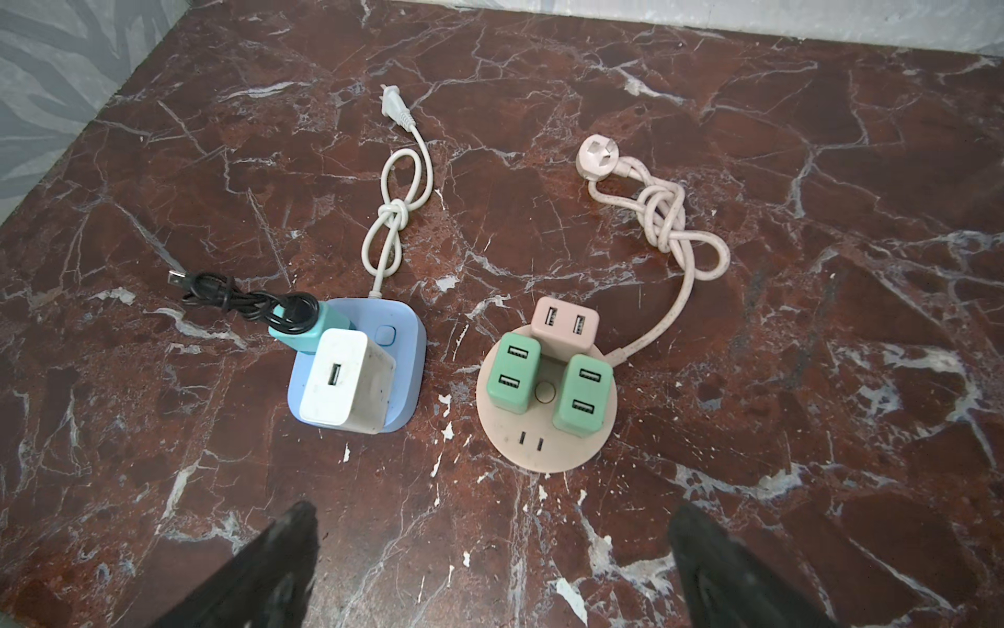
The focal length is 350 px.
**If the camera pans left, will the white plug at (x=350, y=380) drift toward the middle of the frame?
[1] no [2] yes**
[2] yes

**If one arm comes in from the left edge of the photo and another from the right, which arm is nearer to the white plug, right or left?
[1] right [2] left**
[2] left

